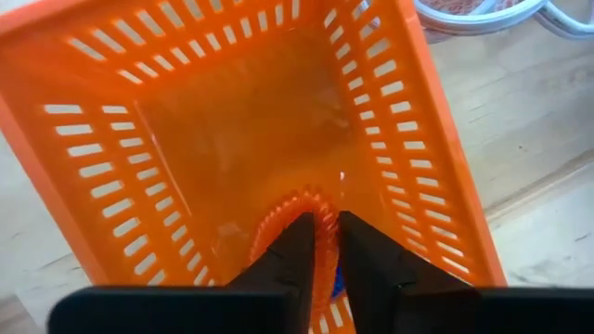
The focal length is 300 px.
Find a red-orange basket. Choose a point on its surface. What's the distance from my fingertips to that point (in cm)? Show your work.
Where the fingertips would meet: at (327, 222), depth ≈ 11.0 cm
Red-orange basket: at (112, 176), depth ≈ 10.1 cm
Forward = object depth - fingertip depth = 10.1 - 11.0 = -0.9 cm
Right of the fingertips ≈ -7.4 cm
Down from the fingertips ≈ -1.7 cm
Total distance = √(forward² + right² + down²) = √((-0.9)² + (-7.4)² + (-1.7)²) = 7.6 cm
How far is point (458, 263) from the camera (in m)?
0.106
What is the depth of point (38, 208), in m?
0.134
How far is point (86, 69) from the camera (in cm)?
9.6
